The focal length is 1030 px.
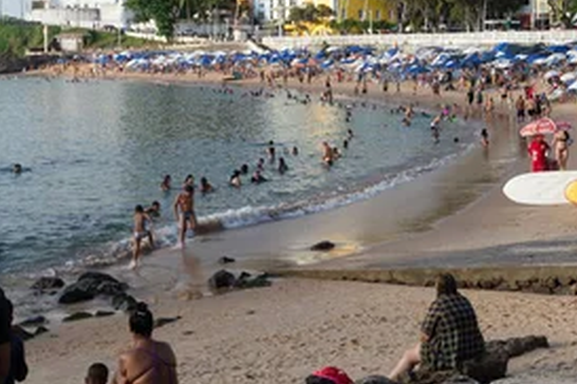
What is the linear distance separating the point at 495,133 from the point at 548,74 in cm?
1725

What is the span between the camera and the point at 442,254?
51.6 feet

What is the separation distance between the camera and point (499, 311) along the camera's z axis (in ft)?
37.6

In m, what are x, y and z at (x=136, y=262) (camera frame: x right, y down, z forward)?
(-2.78, 1.29, 19.31)

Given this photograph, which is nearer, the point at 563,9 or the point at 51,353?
the point at 51,353

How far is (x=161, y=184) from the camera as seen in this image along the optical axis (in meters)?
30.5

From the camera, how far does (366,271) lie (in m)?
14.8

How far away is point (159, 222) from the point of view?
24.4 m

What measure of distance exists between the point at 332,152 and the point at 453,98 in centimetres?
2735

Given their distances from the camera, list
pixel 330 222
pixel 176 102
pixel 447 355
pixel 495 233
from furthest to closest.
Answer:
pixel 176 102
pixel 330 222
pixel 495 233
pixel 447 355

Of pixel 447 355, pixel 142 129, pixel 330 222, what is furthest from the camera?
pixel 142 129

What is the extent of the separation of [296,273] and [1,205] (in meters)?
15.2

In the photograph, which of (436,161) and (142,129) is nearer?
(436,161)

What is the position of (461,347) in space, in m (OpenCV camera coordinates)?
(1.28, 1.14, 7.62)

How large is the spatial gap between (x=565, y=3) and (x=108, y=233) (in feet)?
187

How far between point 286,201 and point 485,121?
2122cm

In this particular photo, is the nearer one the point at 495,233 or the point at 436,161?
the point at 495,233

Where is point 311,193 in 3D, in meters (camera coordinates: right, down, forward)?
(0.65, 0.03, 28.52)

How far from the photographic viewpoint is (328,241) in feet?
65.2

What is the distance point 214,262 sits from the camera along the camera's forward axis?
1881 cm

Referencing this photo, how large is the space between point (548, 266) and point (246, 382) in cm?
455

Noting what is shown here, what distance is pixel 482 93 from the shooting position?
55.3m

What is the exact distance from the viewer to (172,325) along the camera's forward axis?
13582 millimetres
